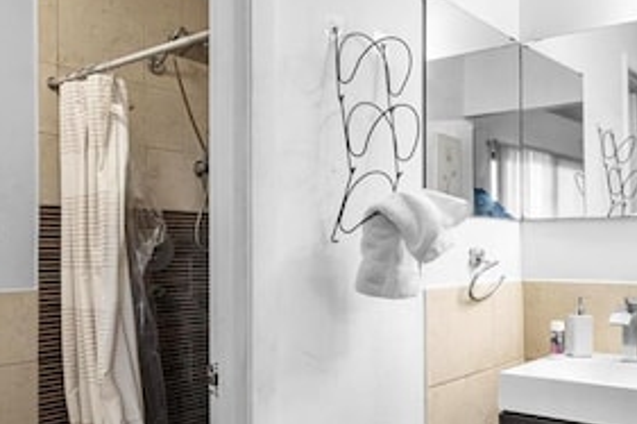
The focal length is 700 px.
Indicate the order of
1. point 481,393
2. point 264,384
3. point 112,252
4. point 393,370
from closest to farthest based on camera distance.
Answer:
point 264,384, point 393,370, point 481,393, point 112,252

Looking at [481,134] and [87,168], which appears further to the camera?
[87,168]

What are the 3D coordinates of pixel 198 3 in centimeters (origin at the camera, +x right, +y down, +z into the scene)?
(-49, -89, 317)

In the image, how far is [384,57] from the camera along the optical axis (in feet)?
5.75

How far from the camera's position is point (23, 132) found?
273cm

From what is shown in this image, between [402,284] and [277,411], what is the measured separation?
0.37 meters

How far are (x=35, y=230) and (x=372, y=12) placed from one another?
5.31ft

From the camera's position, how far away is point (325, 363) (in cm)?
156

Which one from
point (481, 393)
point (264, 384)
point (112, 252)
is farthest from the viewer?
point (112, 252)

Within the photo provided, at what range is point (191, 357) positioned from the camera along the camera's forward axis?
2768 mm

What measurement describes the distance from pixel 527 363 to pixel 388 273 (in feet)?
2.71

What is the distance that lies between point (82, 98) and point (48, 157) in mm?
275

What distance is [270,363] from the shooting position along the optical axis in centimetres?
144

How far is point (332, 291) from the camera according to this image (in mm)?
1594

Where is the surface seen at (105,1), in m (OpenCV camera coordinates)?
(-0.81, -0.82, 2.94)

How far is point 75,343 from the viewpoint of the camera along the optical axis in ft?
8.69

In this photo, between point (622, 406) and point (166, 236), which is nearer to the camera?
point (622, 406)

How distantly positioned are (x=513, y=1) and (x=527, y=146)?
52 cm

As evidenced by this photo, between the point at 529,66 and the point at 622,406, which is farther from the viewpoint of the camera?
the point at 529,66

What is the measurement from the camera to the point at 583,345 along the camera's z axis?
204 centimetres

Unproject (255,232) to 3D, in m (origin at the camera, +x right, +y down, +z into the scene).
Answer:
(-0.12, 0.04, 1.42)

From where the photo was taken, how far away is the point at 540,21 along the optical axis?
2307 mm

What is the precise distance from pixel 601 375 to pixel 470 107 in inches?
34.0
